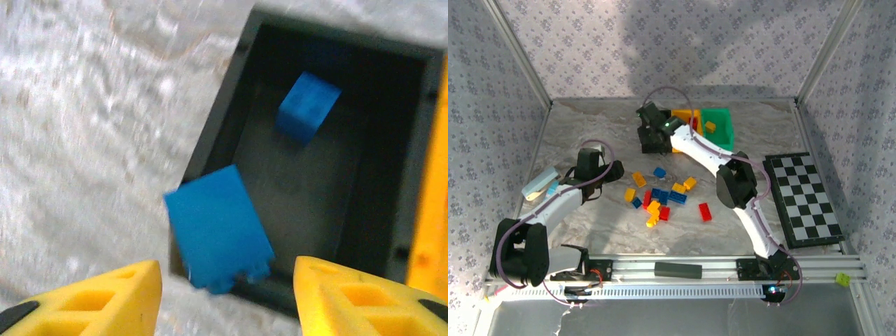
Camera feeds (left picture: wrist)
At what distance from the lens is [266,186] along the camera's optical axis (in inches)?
8.68

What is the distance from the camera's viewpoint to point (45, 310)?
6.1 cm

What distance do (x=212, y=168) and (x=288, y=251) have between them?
3.60 inches

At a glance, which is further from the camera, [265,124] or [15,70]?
[15,70]

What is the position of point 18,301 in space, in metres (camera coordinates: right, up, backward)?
(-0.163, -0.105, -0.214)

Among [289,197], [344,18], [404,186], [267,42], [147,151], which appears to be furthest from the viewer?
[344,18]

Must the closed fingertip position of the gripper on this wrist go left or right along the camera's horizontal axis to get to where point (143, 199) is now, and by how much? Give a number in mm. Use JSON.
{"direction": "left", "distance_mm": 69}

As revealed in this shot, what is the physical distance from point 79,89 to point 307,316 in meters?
0.271

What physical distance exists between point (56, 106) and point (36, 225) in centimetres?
11.0

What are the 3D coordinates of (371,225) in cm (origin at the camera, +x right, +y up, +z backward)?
(8.8, -3.4, -16.2)

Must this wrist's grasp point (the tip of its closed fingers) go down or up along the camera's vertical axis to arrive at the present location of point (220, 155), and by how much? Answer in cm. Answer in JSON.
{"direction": "up", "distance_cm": 4.4}

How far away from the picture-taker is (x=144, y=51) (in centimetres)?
26.7

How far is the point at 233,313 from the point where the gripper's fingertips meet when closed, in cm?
13.0

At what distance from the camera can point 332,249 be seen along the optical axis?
205 millimetres

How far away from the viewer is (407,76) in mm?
173

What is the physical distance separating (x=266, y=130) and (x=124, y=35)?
0.174m

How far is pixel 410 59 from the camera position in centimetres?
16.2

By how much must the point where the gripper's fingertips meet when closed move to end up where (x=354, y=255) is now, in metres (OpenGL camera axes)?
(0.082, -0.020, -0.079)

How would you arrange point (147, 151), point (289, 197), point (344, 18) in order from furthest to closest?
point (344, 18) → point (147, 151) → point (289, 197)

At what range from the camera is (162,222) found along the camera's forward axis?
0.222m

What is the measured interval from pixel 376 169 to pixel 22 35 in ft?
1.167

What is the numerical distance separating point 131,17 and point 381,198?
0.925ft

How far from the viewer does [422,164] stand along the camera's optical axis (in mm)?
142

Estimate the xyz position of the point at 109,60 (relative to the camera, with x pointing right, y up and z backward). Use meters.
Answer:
(-0.113, 0.106, -0.267)

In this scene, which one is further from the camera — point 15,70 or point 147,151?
point 15,70

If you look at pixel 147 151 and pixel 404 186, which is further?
pixel 147 151

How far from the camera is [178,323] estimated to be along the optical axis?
0.663 feet
